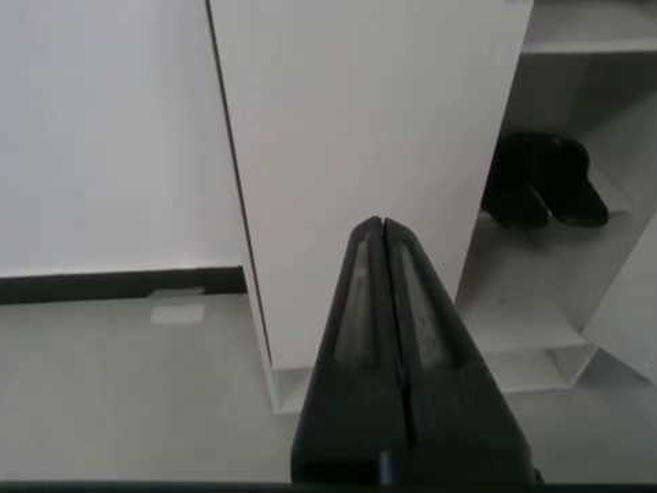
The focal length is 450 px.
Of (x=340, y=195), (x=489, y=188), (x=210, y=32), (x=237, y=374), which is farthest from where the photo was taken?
(x=237, y=374)

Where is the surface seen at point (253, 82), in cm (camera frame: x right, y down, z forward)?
(-6.4, -14.1, 38.8)

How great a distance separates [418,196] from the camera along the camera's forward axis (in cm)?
48.2

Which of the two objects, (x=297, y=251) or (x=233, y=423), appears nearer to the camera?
(x=297, y=251)

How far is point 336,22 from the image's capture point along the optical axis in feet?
1.186

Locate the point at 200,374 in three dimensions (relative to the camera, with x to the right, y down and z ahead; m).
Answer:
(-0.226, 0.226, 0.792)

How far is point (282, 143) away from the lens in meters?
0.430

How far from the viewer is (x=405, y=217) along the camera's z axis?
1.626ft

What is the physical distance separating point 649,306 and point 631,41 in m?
0.368

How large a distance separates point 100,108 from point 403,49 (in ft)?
1.584

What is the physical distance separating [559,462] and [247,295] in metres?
0.633

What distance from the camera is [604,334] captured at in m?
0.662

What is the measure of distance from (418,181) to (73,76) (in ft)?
1.640

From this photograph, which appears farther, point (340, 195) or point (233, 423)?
point (233, 423)

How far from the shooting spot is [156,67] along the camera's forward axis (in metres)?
0.628

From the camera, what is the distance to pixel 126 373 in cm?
79.1

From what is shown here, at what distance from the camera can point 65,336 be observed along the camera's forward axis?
0.843m

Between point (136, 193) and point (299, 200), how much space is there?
407mm

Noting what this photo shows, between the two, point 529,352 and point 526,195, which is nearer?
point 526,195

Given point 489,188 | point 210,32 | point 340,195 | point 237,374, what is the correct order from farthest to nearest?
point 237,374, point 489,188, point 340,195, point 210,32

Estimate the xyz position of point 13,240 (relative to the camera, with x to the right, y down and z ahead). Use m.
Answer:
(-0.554, -0.011, 0.799)

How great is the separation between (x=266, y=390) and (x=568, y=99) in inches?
28.15

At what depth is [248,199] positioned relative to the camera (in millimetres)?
469
